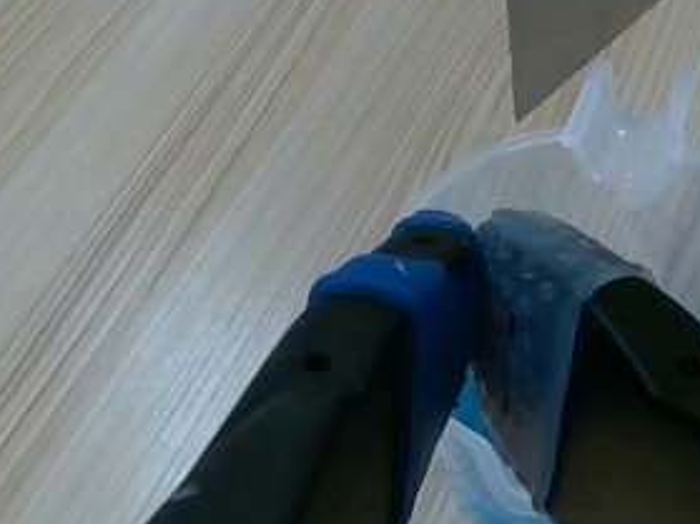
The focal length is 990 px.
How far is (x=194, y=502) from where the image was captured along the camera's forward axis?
6.6 cm

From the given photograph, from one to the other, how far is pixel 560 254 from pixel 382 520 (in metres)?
0.033

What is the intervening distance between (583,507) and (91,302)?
0.912 ft

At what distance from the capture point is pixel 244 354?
32.5 cm

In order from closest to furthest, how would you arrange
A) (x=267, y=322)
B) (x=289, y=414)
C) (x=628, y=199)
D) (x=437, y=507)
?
(x=289, y=414)
(x=628, y=199)
(x=437, y=507)
(x=267, y=322)

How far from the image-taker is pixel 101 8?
44.7 centimetres

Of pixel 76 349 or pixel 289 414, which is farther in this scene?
pixel 76 349

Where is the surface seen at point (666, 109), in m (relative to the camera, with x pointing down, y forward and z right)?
(-0.056, 0.357, 0.115)

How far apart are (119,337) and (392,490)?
256 mm

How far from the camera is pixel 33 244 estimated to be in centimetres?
36.8

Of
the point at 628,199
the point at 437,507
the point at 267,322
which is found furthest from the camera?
the point at 267,322

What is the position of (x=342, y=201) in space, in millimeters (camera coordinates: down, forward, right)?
(-22, 357, -3)

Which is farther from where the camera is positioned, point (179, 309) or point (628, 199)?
point (179, 309)

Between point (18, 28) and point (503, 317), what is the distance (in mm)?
394

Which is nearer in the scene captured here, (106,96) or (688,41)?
(688,41)

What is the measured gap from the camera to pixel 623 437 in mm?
84

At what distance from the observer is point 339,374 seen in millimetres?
80

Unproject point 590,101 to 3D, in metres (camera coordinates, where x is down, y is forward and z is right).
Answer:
(-0.040, 0.247, 0.061)

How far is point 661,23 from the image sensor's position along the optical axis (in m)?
0.386

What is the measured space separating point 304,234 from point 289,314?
34mm

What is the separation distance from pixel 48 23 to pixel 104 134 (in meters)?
0.082

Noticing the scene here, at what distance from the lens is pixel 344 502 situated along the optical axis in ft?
0.255

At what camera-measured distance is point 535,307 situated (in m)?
0.100
